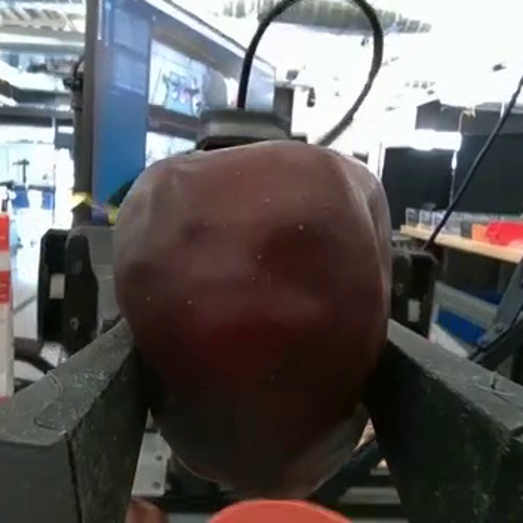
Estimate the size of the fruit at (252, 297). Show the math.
Real size: about 7.0 cm
Endpoints: (252, 145), (252, 494)
Size in pixels = 494 - 145 = 349 px
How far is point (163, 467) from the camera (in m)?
0.551
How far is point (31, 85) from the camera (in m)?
4.425
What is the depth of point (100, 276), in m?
0.197
